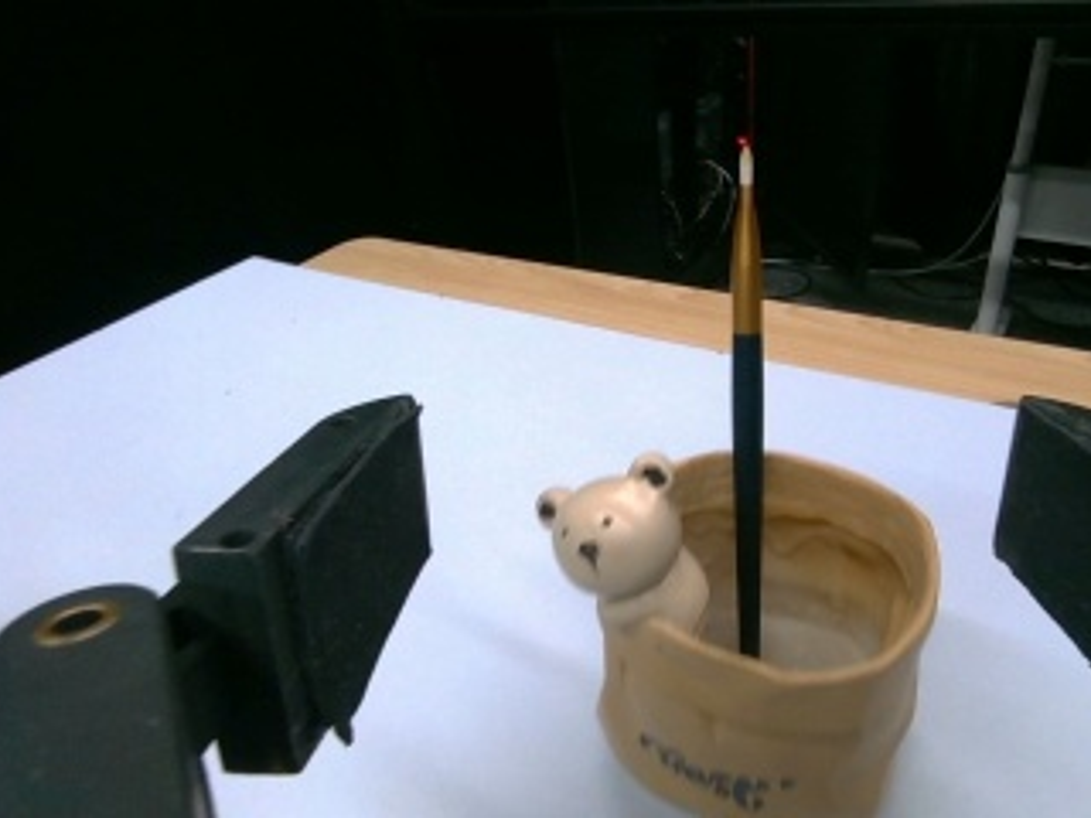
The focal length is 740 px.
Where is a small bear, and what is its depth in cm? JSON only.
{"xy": [615, 523], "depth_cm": 14.8}
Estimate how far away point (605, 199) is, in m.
1.561
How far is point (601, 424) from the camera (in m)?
0.349
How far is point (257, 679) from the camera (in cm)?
6.5
